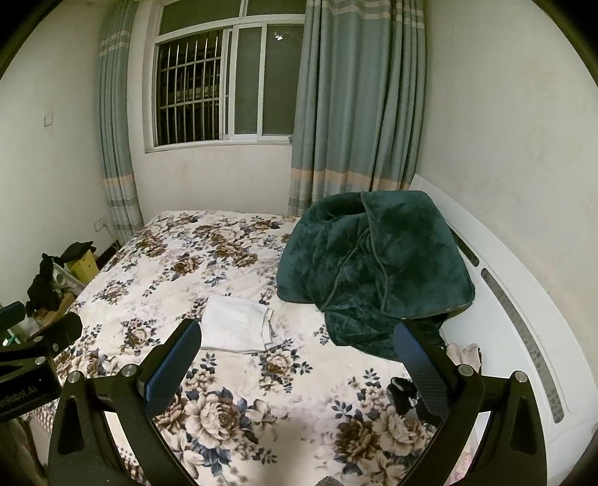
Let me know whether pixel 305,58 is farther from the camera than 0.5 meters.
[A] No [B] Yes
B
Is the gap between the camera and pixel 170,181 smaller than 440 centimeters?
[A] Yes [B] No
A
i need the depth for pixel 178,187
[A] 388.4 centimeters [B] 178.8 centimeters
B
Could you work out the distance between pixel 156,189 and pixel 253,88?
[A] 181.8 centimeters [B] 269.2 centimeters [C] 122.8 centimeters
C
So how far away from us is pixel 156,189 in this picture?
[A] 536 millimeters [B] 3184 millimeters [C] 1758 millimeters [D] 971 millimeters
C
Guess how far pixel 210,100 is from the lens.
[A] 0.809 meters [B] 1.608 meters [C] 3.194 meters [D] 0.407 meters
B
